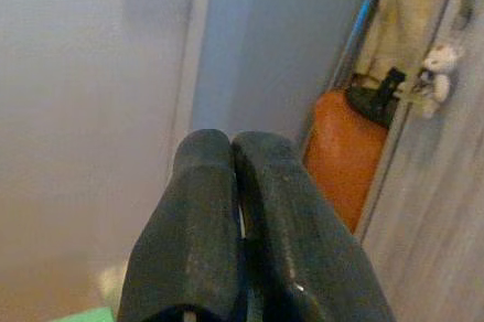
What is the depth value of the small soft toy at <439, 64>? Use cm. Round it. 67 cm
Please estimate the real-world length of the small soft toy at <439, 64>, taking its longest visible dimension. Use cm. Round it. 11 cm
